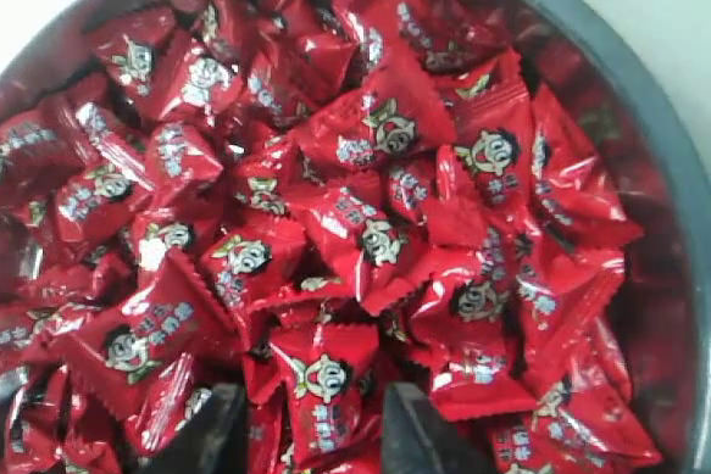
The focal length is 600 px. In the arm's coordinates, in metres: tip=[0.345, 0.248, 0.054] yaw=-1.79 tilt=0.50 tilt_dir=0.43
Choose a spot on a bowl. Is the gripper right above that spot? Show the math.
Bowl: pixel (660, 311)
Spot straight below the gripper: (367, 391)
Gap right in the picture ≈ 0.070 m
Gap up in the picture ≈ 0.024 m
Picture right, in the arm's axes = (cos(yaw), sin(yaw)) = (cos(-1.79), sin(-1.79)) = (-0.217, -0.976)
Picture up, in the arm's axes = (-sin(yaw), cos(yaw)) = (0.976, -0.217)
Move = gap right × picture right + gap up × picture up = 0.070 × (-0.217, -0.976) + 0.024 × (0.976, -0.217) = (0.008, -0.074) m
Goal = tip + move = (0.345, 0.248) + (0.008, -0.074) = (0.353, 0.174) m
Length of the move = √(0.008² + (-0.074)²) = 0.074 m
Lined up (within 0.02 m)? 0.074 ≥ 0.02, so no
